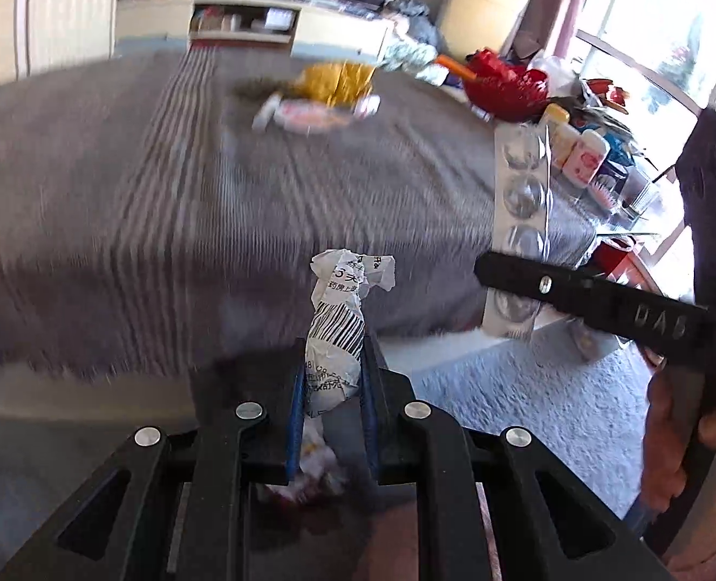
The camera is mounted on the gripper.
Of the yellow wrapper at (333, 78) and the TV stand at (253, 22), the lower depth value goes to the yellow wrapper.
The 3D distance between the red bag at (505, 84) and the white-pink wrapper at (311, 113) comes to 48.7 centimeters.
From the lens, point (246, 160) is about 23.1 centimeters away.
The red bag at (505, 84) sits 52.4 centimeters from the camera.
